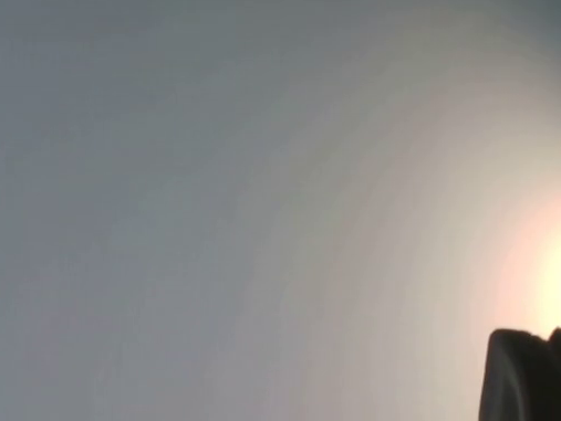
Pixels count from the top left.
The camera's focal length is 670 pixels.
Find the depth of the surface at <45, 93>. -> 576 mm.
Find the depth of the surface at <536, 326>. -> 786 mm.
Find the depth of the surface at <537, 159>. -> 824 mm.
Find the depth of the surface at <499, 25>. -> 824 mm.
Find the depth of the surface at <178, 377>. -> 590 mm.
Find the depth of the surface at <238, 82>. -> 658 mm.
